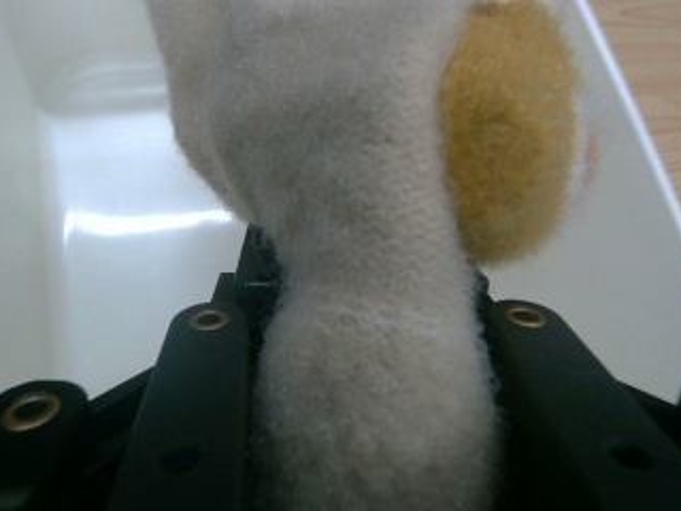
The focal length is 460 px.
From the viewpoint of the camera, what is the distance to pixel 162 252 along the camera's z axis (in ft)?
0.643

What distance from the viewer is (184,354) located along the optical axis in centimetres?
6.7

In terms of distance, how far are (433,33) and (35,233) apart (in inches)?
7.13

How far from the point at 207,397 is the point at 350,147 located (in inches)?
1.59

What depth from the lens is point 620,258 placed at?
0.812 ft

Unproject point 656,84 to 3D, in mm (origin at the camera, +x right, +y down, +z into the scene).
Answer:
(191, -104, 292)

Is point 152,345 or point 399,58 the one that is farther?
point 152,345

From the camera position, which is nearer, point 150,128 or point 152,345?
point 152,345

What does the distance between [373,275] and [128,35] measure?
8.13 inches

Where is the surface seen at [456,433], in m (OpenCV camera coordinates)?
(0.016, 0.025, 0.065)

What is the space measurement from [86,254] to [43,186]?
3.7 cm

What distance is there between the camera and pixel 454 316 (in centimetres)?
7.1

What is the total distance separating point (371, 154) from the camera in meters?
0.068

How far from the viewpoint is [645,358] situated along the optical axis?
0.234 m

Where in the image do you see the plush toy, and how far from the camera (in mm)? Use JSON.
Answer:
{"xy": [358, 160], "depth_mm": 69}

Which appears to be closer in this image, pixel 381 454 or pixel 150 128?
pixel 381 454

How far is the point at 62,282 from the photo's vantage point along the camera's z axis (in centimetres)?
18.2

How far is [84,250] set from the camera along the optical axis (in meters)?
0.188
